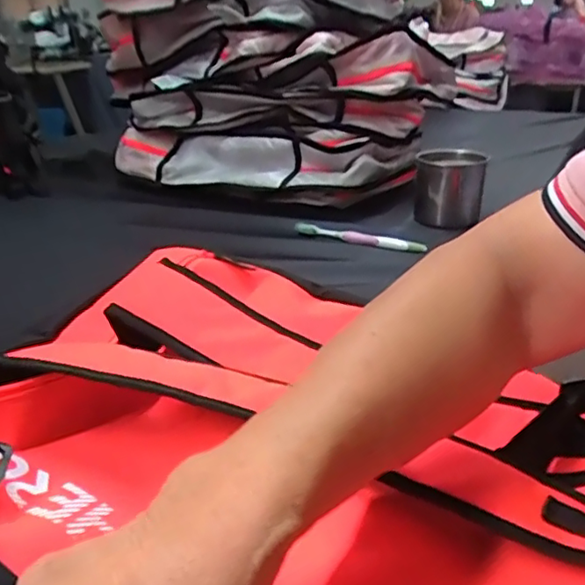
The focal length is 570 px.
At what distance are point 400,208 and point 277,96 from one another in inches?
11.74

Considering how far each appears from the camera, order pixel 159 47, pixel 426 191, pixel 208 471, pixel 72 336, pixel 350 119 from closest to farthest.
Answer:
pixel 208 471, pixel 72 336, pixel 426 191, pixel 350 119, pixel 159 47

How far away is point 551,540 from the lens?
0.298 m

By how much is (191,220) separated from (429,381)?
2.316 ft

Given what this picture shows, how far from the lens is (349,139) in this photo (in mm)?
892

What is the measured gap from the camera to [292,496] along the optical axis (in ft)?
0.637

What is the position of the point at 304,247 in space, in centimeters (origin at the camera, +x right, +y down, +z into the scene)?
(1.6, -6.1, 77.0)

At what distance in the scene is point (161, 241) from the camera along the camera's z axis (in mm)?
878

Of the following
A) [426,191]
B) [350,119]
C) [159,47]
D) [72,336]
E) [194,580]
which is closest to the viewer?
[194,580]

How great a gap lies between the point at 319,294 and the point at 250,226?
1.189 feet

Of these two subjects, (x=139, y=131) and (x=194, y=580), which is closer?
(x=194, y=580)

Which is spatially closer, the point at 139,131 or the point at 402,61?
the point at 402,61

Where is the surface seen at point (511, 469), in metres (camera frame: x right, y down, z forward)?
(0.133, 0.107, 0.347)

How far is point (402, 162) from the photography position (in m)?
0.977

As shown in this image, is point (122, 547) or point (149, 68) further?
point (149, 68)

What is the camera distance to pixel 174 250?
1.818 ft

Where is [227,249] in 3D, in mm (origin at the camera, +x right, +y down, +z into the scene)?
(-89, -59, 794)

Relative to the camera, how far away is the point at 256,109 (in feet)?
3.264

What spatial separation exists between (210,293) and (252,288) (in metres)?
0.068

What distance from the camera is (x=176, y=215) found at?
92.1 centimetres

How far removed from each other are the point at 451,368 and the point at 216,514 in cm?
12.8

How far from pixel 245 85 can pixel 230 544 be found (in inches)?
37.25

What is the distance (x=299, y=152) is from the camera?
90.6cm
